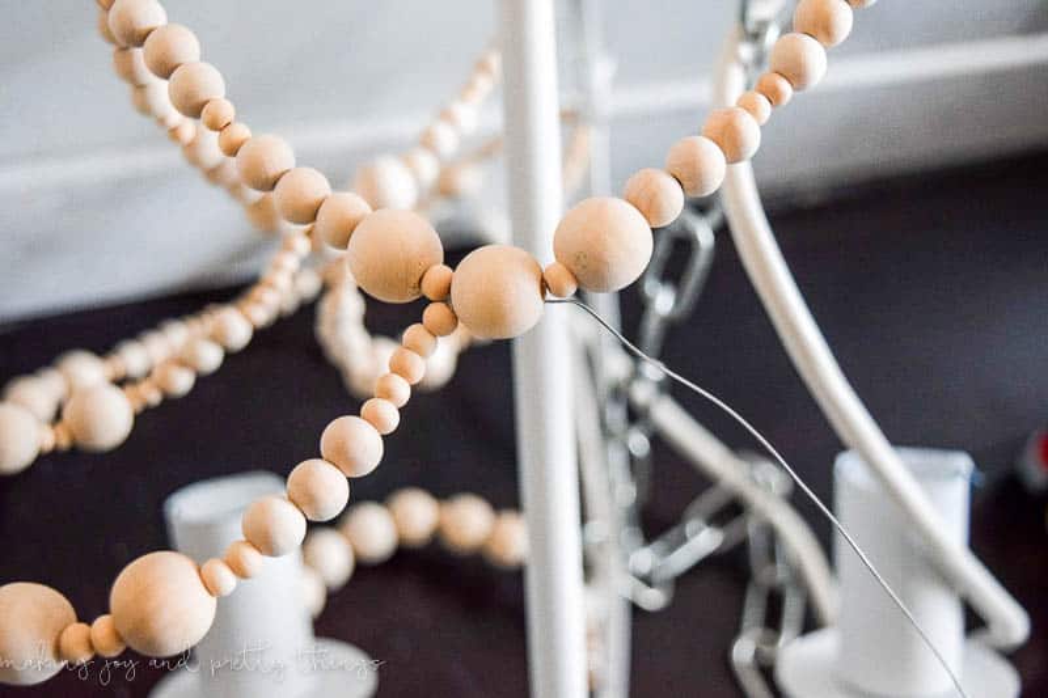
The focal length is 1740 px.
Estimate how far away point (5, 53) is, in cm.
69.0
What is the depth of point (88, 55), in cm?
71.6
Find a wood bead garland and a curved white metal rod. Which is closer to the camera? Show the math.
Wood bead garland: at (161, 603), depth ≈ 44.8 cm
Curved white metal rod: at (840, 389), depth ≈ 57.0 cm
Compare the depths: 44.8 < 57.0
Answer: wood bead garland
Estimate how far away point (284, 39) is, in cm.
75.9
